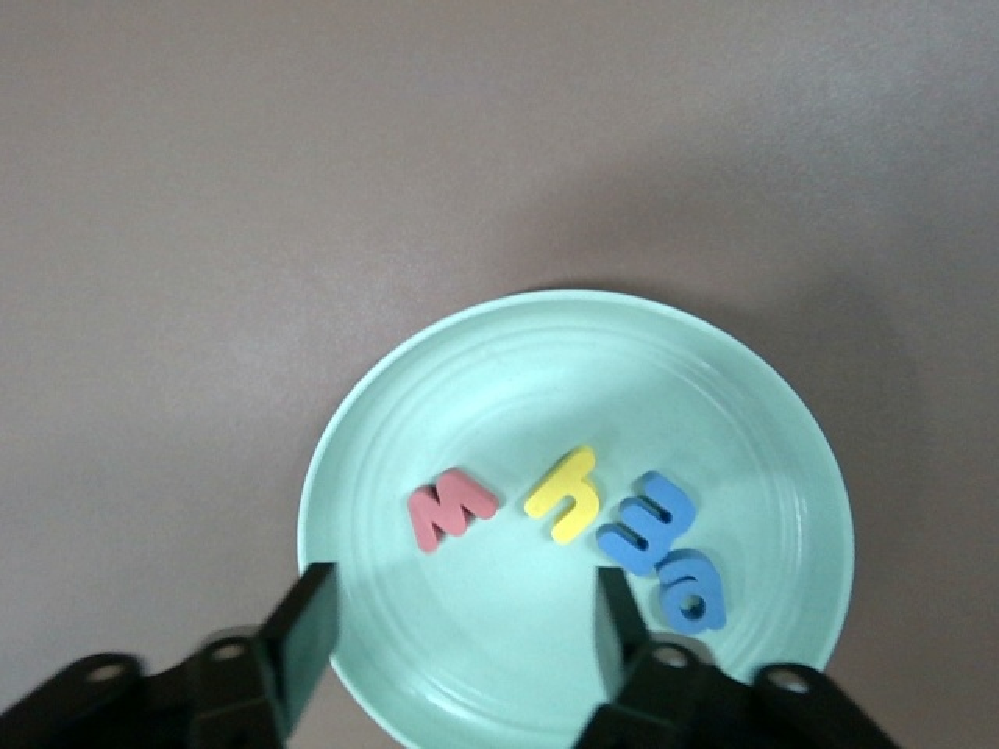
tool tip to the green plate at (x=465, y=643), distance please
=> About 9.8 cm.
